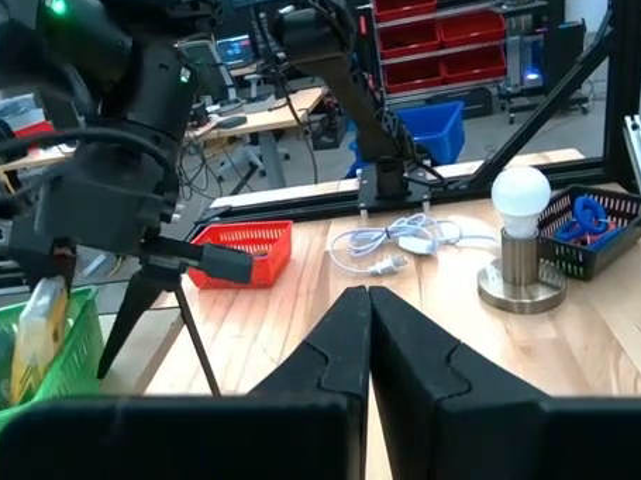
Would lining up on the white bulb at pixel <523, 192> mean heading right?
yes

How much further along its pointing direction must the tool tip go to reach the level of the white bulb at pixel <523, 192>? (Unit: centimeters) No need to be exact.
around 36 centimetres

